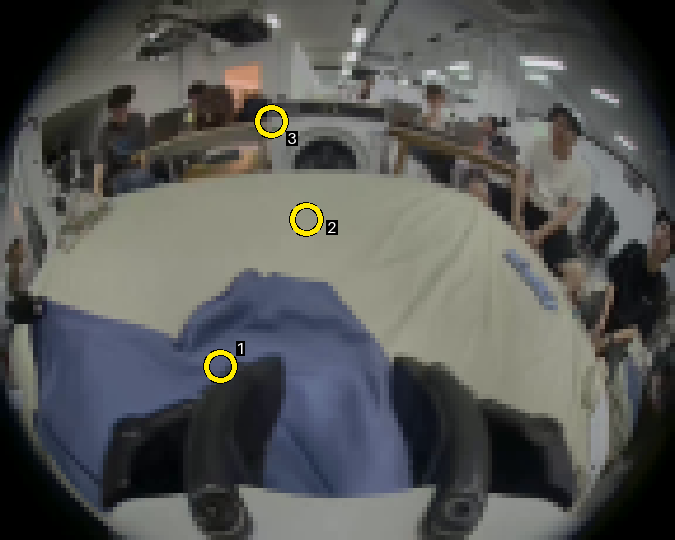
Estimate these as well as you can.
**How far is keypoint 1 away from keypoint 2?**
29.6 cm

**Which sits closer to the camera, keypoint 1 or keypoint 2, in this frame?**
Keypoint 1

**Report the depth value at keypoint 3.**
77.2 cm

